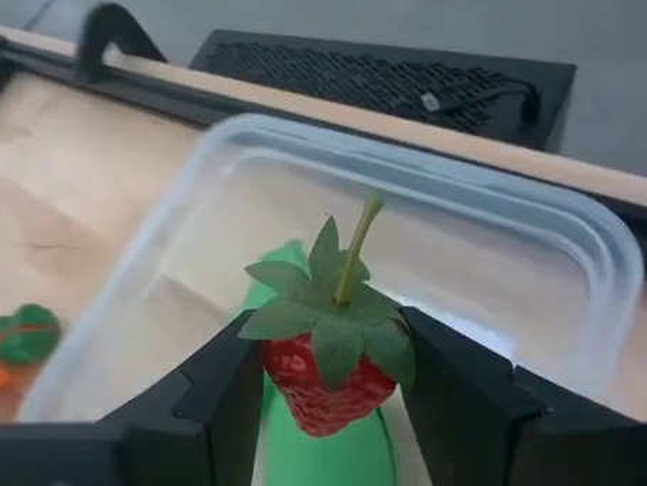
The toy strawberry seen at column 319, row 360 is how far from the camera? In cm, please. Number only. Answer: 9
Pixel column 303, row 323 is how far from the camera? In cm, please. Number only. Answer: 9
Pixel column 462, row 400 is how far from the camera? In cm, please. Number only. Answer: 7
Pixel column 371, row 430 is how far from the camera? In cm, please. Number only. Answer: 15
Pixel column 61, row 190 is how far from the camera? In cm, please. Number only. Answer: 33
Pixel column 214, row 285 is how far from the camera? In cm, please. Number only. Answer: 25
